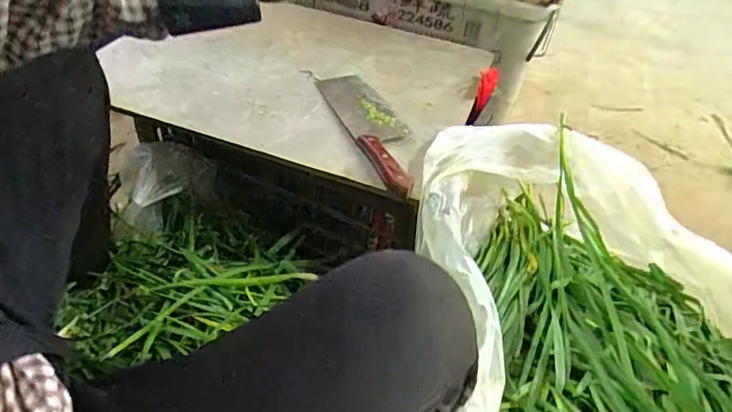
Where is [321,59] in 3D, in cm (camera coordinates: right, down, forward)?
(-7.3, -24.1, 86.0)

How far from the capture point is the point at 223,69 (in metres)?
0.836

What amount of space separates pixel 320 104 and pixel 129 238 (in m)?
0.337

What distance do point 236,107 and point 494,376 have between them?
0.513 meters

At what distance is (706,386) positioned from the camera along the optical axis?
506 millimetres

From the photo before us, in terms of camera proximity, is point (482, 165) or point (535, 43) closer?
point (482, 165)

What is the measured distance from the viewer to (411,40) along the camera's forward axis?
0.904m

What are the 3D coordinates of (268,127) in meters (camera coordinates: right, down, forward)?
(-0.130, -0.106, 0.701)

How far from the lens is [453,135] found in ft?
2.202

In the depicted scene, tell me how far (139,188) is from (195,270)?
0.159m

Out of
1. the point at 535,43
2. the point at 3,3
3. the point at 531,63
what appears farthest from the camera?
the point at 531,63

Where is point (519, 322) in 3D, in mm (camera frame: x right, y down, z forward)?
(160, 122, 545)

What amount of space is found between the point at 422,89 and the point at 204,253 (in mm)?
405

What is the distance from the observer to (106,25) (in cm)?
39.6

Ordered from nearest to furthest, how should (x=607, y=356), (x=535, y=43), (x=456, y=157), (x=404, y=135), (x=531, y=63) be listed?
(x=607, y=356) < (x=456, y=157) < (x=404, y=135) < (x=535, y=43) < (x=531, y=63)

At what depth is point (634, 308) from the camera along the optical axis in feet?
1.967

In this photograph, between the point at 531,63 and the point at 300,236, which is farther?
the point at 531,63

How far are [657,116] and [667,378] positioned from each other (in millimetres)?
1022

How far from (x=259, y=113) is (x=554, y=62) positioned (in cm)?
96.1

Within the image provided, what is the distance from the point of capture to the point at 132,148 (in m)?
0.728

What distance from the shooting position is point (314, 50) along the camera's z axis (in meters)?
0.857

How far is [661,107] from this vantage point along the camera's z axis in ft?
4.384

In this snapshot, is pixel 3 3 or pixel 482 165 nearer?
pixel 3 3
